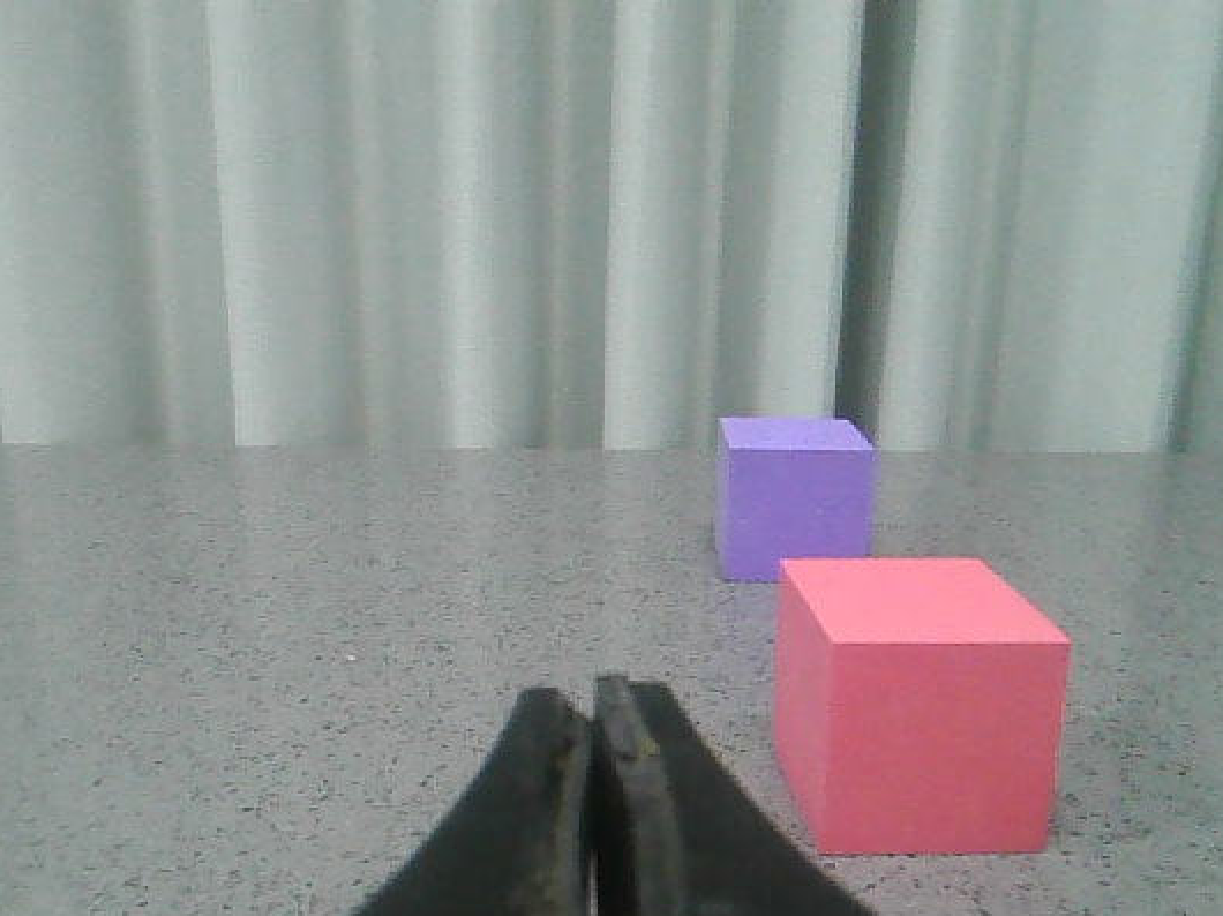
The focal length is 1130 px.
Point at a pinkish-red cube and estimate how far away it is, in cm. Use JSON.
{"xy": [921, 674], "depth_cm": 28.2}
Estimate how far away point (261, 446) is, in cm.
71.1
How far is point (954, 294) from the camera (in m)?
0.702
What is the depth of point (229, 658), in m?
0.409
